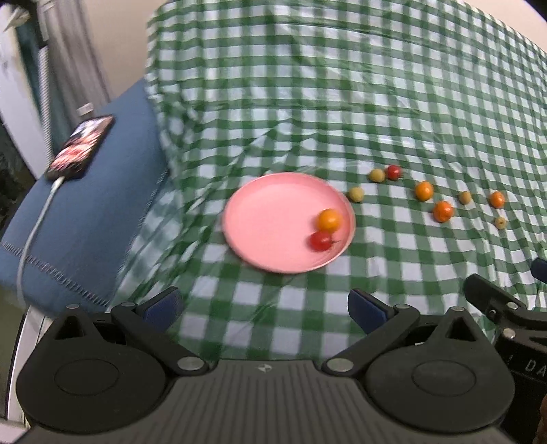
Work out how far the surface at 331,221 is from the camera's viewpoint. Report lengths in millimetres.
366mm.

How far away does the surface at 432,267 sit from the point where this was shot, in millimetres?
329mm.

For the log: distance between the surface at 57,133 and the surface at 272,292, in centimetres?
83.5cm.

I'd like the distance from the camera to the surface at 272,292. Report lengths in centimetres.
33.2cm.

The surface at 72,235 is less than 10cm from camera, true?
No.

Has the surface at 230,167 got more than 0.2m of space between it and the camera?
Yes.

